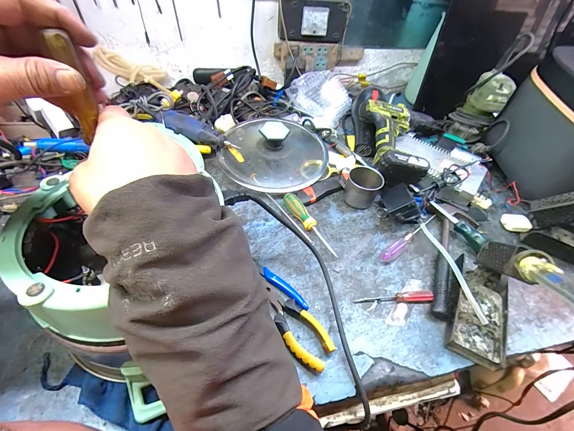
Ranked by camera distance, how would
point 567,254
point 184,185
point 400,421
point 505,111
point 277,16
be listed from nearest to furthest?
point 184,185
point 567,254
point 505,111
point 277,16
point 400,421

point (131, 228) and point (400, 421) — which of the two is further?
point (400, 421)

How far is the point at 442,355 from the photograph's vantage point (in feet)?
1.232

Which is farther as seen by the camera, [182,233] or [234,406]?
[234,406]

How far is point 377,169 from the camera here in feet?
1.832

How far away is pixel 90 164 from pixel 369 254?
420mm

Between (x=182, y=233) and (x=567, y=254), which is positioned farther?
(x=567, y=254)

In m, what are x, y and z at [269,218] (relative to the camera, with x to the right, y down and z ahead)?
(-0.033, 0.005, 0.519)

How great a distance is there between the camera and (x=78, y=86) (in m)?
0.195

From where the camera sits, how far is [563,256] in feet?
1.559

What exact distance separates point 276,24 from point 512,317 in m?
0.821

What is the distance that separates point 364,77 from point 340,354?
2.716 ft

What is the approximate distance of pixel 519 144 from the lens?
1.987 feet

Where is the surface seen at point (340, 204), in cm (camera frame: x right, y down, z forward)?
(11.1, -2.2, 56.6)

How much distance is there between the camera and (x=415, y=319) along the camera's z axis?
0.409 meters

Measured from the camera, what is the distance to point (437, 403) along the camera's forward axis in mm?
1036

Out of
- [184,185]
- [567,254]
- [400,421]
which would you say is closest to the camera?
[184,185]

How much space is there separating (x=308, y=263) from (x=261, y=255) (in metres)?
0.080

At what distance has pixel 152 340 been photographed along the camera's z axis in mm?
190

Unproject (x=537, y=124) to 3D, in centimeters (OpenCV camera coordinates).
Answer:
(52.8, -19.2, 57.2)

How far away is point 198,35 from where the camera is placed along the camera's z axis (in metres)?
0.676

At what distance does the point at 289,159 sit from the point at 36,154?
50.8 cm

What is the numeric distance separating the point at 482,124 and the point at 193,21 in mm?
733
